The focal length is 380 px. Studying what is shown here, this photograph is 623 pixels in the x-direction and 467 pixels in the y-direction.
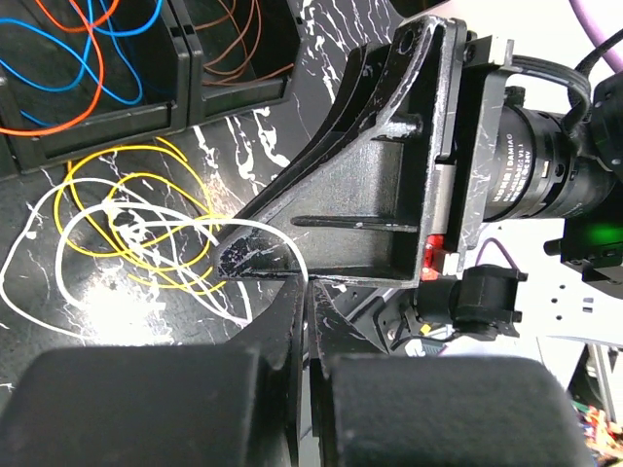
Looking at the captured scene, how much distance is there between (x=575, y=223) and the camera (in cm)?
21.1

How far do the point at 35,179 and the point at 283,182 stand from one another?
0.220 m

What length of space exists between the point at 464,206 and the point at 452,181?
0.011m

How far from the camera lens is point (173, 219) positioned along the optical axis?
1.091 ft

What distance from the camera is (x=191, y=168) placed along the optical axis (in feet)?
1.133

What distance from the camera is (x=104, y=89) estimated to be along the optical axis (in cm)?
29.1

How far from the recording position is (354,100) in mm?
165

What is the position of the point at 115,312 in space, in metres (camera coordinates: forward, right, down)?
(0.299, -0.157, 0.060)

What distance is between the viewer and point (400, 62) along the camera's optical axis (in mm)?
138

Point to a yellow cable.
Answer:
(127, 149)

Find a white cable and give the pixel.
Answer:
(275, 232)

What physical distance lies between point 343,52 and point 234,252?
423mm

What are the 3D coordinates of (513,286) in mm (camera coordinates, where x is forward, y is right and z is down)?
(435, 232, 57)

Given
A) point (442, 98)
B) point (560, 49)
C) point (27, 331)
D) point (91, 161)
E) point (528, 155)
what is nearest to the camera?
point (442, 98)

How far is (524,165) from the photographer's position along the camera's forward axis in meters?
0.162

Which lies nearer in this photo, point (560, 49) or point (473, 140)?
point (473, 140)

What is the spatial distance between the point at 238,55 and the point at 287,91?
63mm

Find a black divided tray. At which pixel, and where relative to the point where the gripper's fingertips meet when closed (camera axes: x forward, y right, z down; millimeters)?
(185, 58), offset (116, -88, -145)

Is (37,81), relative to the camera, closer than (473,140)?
No

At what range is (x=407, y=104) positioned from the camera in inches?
5.82
